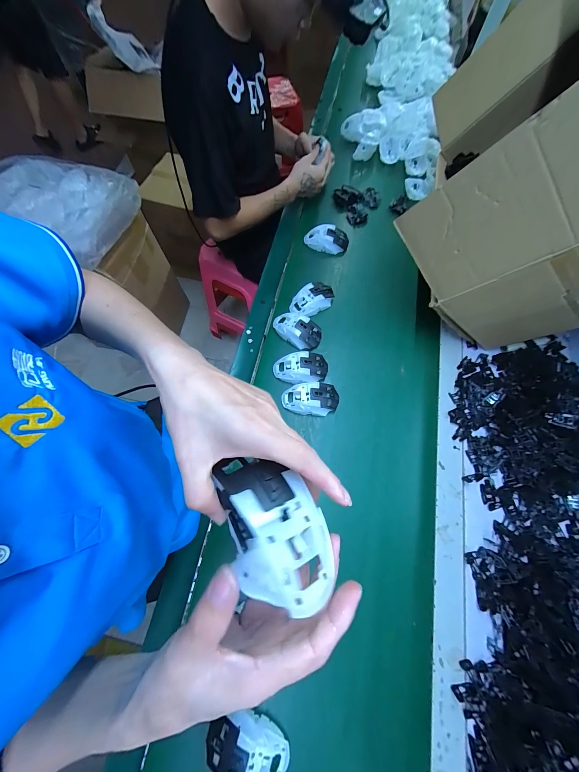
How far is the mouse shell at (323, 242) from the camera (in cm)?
73.2
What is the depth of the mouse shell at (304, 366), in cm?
60.5
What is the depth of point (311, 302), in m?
0.645
